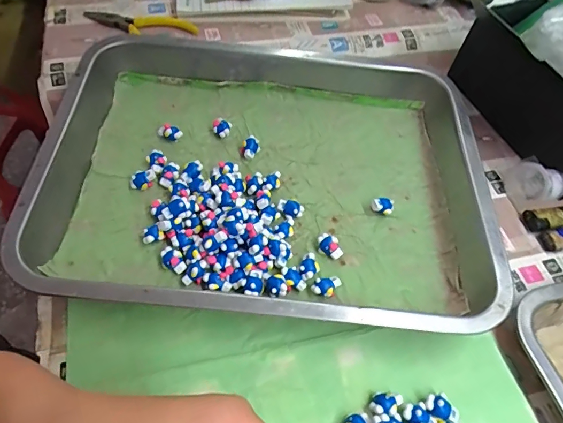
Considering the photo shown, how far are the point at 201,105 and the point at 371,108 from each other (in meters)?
0.17

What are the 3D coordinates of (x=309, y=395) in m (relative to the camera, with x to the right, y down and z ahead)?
(0.019, 0.123, 0.276)

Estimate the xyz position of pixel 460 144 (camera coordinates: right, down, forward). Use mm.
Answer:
(153, -58, 364)

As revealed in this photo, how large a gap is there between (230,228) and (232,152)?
0.339ft

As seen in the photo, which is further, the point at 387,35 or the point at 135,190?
the point at 387,35

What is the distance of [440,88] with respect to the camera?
393 millimetres

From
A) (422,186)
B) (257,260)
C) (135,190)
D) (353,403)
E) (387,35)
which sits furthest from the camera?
(387,35)

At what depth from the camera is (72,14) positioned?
483mm

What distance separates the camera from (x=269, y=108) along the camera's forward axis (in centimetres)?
41.4

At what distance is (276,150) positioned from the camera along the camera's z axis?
1.296 feet

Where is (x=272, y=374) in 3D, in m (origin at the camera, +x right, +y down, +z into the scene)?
(-0.006, 0.112, 0.282)

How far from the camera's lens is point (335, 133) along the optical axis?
1.321ft

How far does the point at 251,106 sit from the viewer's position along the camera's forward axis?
16.32 inches

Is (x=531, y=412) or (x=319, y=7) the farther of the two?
(x=319, y=7)

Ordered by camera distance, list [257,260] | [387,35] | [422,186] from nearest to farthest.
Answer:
[257,260], [422,186], [387,35]

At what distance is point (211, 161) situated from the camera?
0.37 metres

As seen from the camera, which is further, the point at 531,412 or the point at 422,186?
the point at 422,186

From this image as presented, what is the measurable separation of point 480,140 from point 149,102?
339 millimetres

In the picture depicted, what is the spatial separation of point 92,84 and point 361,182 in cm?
27.2

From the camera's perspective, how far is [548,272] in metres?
0.35

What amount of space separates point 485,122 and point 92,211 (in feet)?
1.29

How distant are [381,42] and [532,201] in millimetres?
230

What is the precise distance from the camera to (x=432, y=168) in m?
0.39
